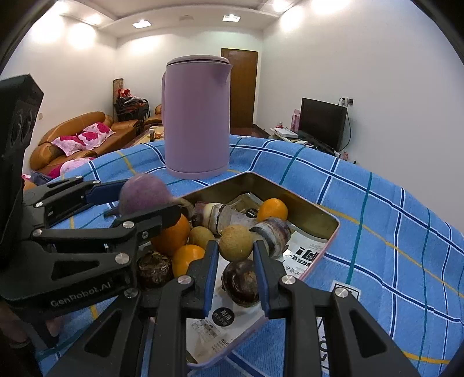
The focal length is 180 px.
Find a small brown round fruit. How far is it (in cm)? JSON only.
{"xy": [235, 242], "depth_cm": 11.3}
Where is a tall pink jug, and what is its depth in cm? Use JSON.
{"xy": [195, 85], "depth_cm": 23.8}
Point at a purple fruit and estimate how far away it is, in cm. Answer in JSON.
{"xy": [144, 191], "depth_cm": 12.0}
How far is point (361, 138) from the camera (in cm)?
121.9
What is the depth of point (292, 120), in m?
2.223
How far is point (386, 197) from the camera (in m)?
0.230
